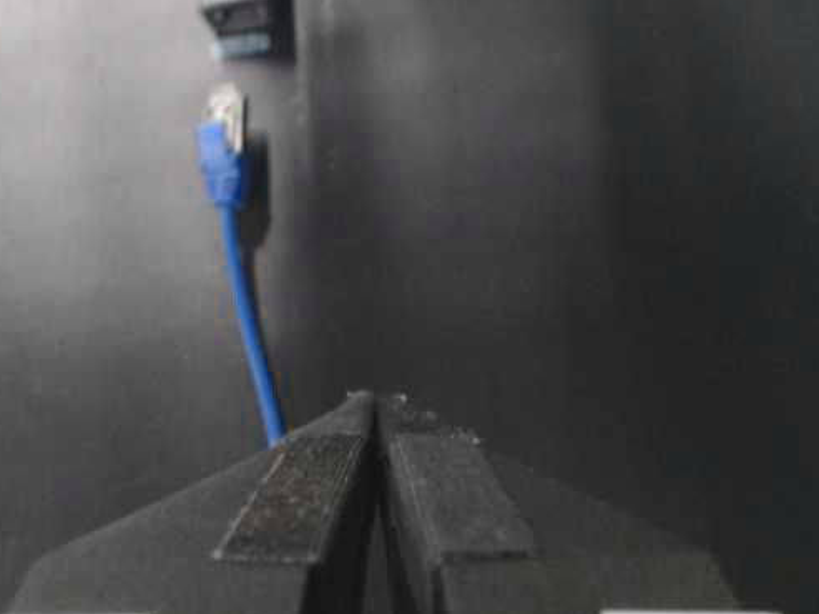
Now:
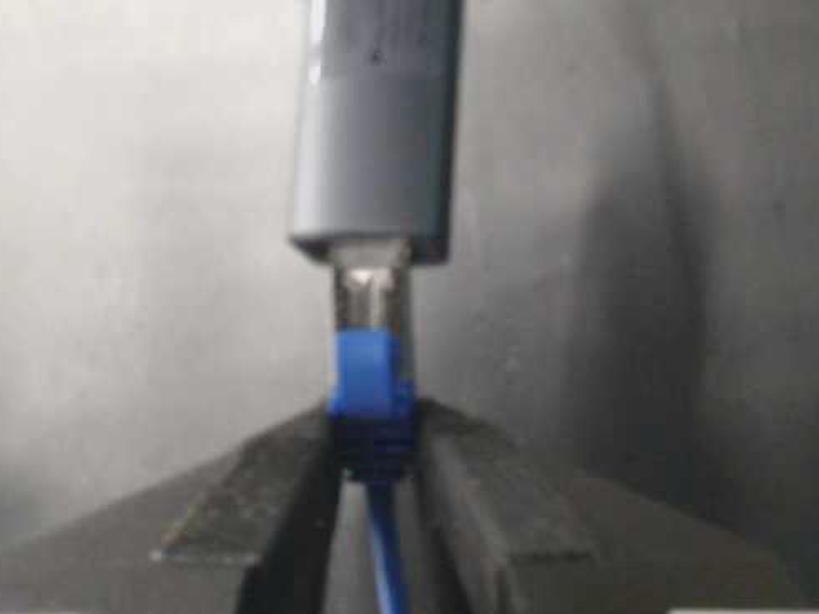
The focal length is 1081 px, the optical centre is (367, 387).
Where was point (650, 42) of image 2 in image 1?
out of view
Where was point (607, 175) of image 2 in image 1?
out of view
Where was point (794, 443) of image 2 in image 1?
[517, 42]
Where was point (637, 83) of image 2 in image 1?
out of view
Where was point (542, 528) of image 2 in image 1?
on the gripper
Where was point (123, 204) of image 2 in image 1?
out of view
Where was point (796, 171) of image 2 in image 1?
out of view
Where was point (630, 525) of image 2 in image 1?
on the gripper
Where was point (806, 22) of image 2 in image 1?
out of view
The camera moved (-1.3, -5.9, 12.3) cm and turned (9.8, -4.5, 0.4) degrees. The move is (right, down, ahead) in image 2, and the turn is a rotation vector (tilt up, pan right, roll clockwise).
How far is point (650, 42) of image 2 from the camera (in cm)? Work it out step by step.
In image 1: out of view, so can't triangulate
Depth ~ 24.4 cm
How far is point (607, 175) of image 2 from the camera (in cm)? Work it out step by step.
In image 1: out of view, so can't triangulate
Depth ~ 23.5 cm
